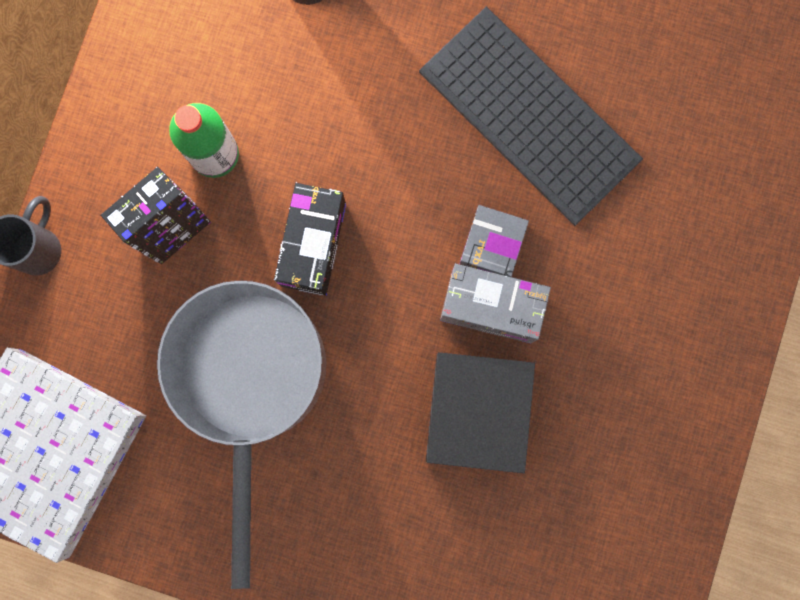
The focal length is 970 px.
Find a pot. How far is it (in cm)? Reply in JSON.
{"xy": [241, 380], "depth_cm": 128.8}
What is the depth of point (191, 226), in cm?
126.8
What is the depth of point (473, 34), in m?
1.326
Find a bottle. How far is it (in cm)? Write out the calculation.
Location: (204, 140)
Endpoints: (183, 154), (225, 126)
Apparent size = sqrt((225 - 183)**2 + (154 - 126)**2) = 50 px
Physical size ~ 6.3 cm
Distance from the camera = focal length * physical size / apparent size = 970 * 6.3 / 50 = 122.2 cm
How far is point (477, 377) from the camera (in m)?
1.236
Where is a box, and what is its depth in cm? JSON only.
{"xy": [55, 452], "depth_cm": 123.2}
